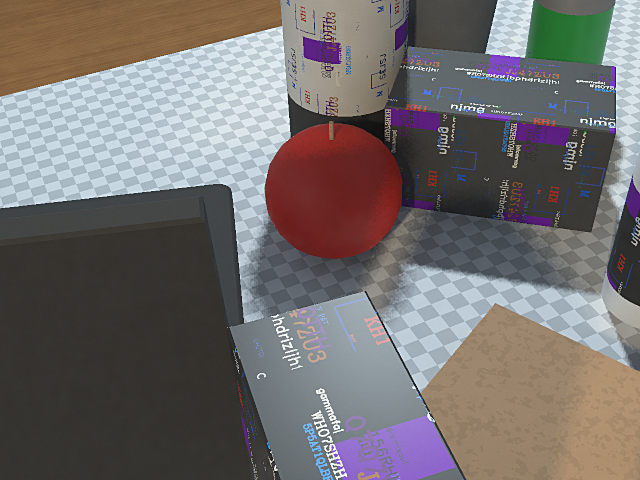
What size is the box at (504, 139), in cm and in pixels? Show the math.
Real size ~ 12.1 cm
Endpoints: (384, 127), (611, 150)
Size in pixels = sqrt((611 - 384)**2 + (150 - 127)**2) = 228 px
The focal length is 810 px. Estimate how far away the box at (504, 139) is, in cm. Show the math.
Distance = focal length * real size / size in pixels = 810 * 12.1 / 228 = 43.0 cm
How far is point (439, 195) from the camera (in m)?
0.478
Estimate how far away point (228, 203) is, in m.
0.481
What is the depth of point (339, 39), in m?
0.460
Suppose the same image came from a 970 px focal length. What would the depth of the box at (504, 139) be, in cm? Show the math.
Distance = focal length * real size / size in pixels = 970 * 12.1 / 228 = 51.5 cm
